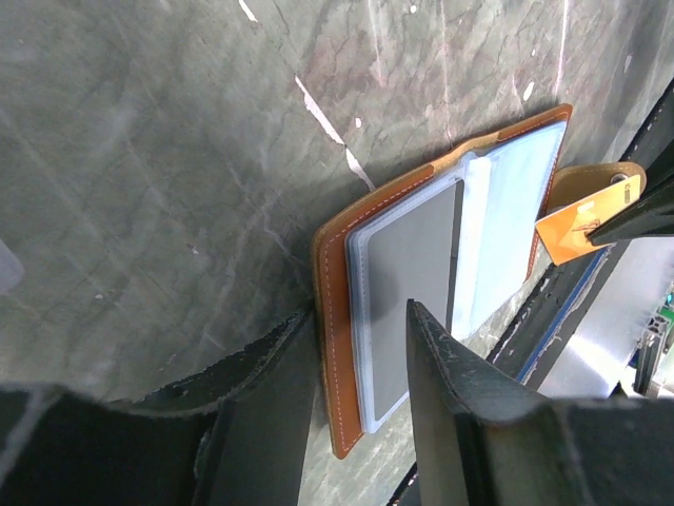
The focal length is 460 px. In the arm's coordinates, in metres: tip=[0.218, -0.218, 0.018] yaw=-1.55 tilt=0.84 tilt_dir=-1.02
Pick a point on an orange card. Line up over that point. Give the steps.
Orange card: pixel (562, 229)
Spot straight below the gripper: (359, 308)
Offset right in the picture: about 0.153 m
Offset up in the picture: about -0.021 m (measured in the arm's xy plane; from this camera angle, the point appears above the landing spot)
Picture right, in the arm's axes = (cos(yaw), sin(yaw)) = (cos(-1.55), sin(-1.55)) = (0.021, -1.000)
Picture up, in the arm's axes = (-sin(yaw), cos(yaw)) = (1.000, 0.021)
Move = offset right * picture right + offset up * picture up = 0.153 * (0.021, -1.000) + (-0.021) * (1.000, 0.021) = (-0.018, -0.153) m
New position = tip + move = (0.218, -0.218) + (-0.018, -0.153) = (0.200, -0.371) m
Distance to move = sqrt((-0.018)^2 + (-0.153)^2) = 0.154 m
Already lined up (within 0.02 m)? 0.154 >= 0.02, so no
